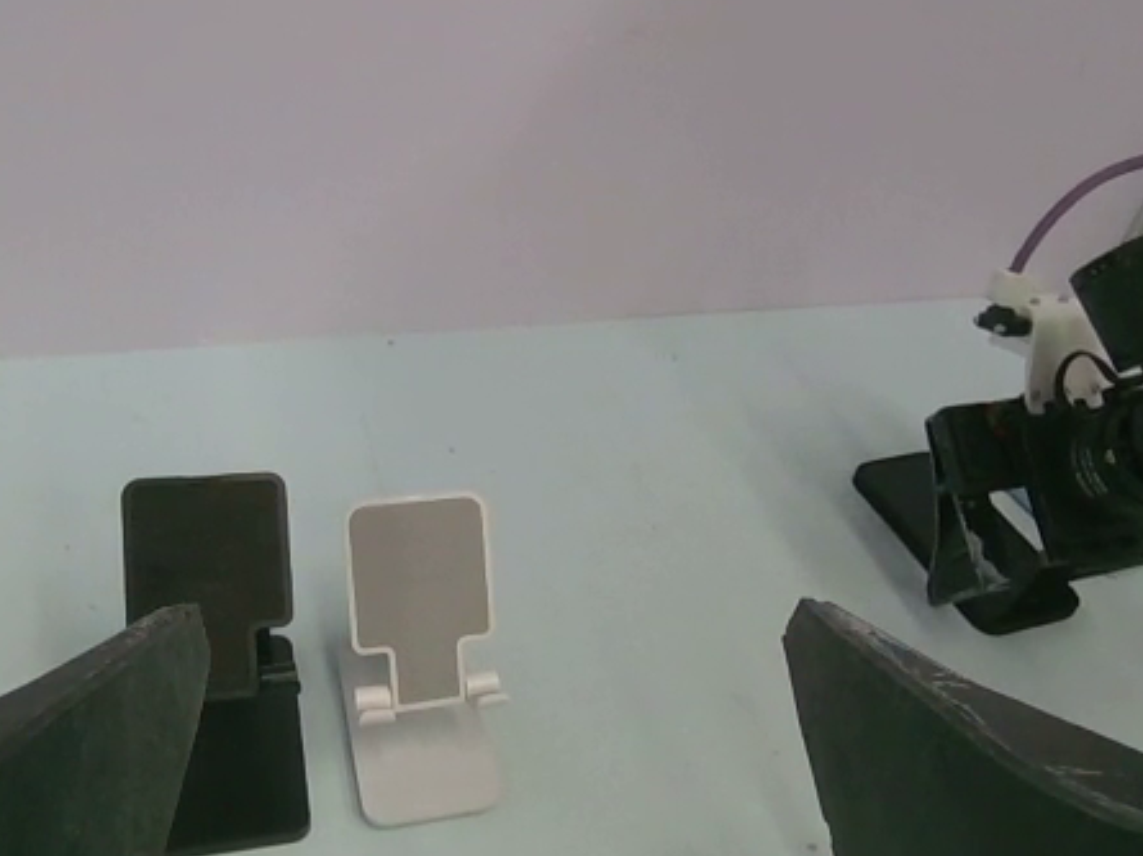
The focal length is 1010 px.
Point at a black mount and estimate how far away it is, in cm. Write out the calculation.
Location: (206, 538)
Edges: (201, 480), (228, 849)
Apparent size = √((228 − 201)² + (849 − 480)²) = 370 px
Actual size ≈ 16.1 cm
Distance = focal length × actual size / apparent size = 1010 × 16.1 / 370 = 43.9 cm
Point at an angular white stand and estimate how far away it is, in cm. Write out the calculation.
Location: (417, 551)
Edges: (404, 499), (436, 819)
Apparent size = √((436 − 404)² + (819 − 499)²) = 322 px
Actual size ≈ 14.9 cm
Distance = focal length × actual size / apparent size = 1010 × 14.9 / 322 = 46.7 cm
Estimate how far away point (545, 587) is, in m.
0.577
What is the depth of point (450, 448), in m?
0.661
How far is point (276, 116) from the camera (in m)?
0.624
